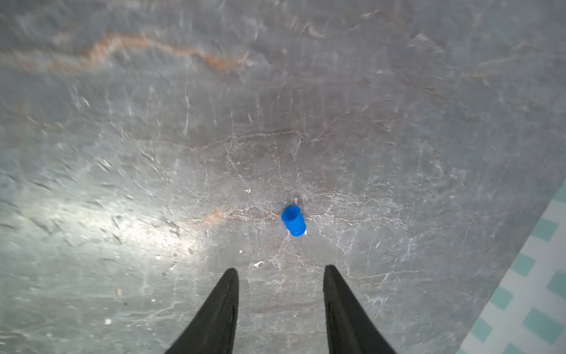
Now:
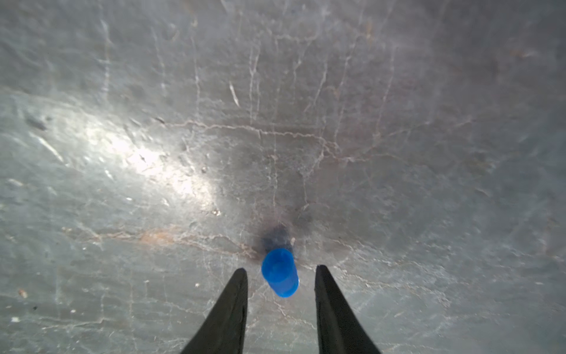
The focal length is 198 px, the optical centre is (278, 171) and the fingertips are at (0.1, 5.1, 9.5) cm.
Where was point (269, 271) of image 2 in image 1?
[288, 221]
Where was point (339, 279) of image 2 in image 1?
[331, 223]
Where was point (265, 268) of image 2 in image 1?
[285, 220]
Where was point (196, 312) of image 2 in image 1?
[242, 278]
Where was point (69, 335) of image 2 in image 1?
[148, 328]
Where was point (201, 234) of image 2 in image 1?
[240, 208]
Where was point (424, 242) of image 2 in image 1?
[372, 183]
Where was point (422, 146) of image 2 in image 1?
[349, 124]
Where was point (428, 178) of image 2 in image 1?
[359, 141]
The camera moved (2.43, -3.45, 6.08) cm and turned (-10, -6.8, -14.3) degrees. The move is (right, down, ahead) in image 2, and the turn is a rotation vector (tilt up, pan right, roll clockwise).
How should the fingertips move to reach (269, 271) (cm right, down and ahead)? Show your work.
In image 1: (288, 221)
Lens distortion: small
Corrected for the turn = (288, 221) rotated by (10, 6.8, 14.3) degrees = (303, 190)
Disparity in y = 190 - 271 = -81 px
Pixels from centre = 190 - 171 = 19 px
Depth = (focal length × move down - pixels from centre × move ahead) / disparity = (198 × (-3.45) - 19 × 6.08) / (-81) = (-683.1 - 115.52) / (-81) = -798.62 / (-81) = 9.9 cm
Right of the camera ≈ -0.5 cm
Down from the camera ≈ 4.6 cm
Offset = (right, down, depth) - fingertips = (-0.5, 4.6, 9.9) - (0.1, 5.1, 9.5) = (-0.6, -0.5, 0.4) cm
Would closing now pinch that exact spot? maybe
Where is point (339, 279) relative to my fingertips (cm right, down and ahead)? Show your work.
In image 1: (331, 223)
Lens distortion: small
Corrected for the turn = (331, 223) rotated by (10, 6.8, 14.3) degrees = (344, 203)
Disparity in y = 203 - 279 = -76 px
Pixels from centre = 203 - 171 = 32 px
Depth = (focal length × move down - pixels from centre × move ahead) / disparity = (198 × (-3.45) - 32 × 6.08) / (-76) = (-683.1 - 194.56) / (-76) = -877.66 / (-76) = 11.5 cm
Right of the camera ≈ 3.6 cm
Down from the camera ≈ 5.8 cm
Offset = (right, down, depth) - fingertips = (3.6, 5.8, 11.5) - (0.1, 5.1, 9.5) = (3.5, 0.7, 2.0) cm
Would closing now pinch that exact spot? no
